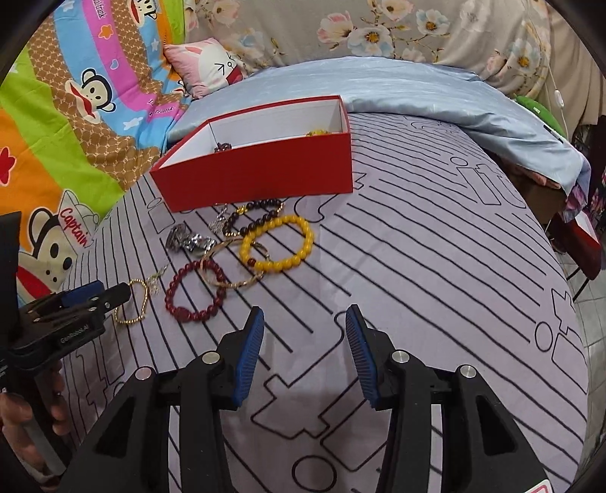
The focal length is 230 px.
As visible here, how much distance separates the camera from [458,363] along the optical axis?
0.372ft

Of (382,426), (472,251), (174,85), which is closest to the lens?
(382,426)

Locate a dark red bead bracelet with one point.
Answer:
(186, 315)

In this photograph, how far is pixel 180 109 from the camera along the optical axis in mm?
584

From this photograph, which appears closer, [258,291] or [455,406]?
[455,406]

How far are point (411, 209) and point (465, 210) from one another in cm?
5.9

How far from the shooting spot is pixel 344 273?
17.4 centimetres

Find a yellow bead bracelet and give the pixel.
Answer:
(309, 243)

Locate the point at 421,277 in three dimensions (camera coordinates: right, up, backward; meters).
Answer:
(0.086, -0.017, -0.158)

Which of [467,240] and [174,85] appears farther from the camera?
[174,85]

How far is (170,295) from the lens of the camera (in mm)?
182

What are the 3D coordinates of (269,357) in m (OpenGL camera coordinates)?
(-0.023, -0.066, -0.141)

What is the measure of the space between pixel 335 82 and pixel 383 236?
1.866 ft

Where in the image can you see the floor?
[591,288]

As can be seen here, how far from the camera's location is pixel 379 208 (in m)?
0.211

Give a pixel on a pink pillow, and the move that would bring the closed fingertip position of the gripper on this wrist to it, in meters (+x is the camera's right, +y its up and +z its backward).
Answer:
(208, 68), offset (-0.422, 0.858, -0.598)

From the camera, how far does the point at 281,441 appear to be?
0.104m

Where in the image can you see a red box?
[261,171]

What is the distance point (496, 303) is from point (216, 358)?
0.601 feet

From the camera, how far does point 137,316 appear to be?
0.175 metres

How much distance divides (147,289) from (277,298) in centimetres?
13.7

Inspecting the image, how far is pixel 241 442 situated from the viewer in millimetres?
105

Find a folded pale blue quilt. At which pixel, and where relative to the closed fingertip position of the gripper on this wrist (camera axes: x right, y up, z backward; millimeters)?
(379, 87), offset (184, 450, -322)
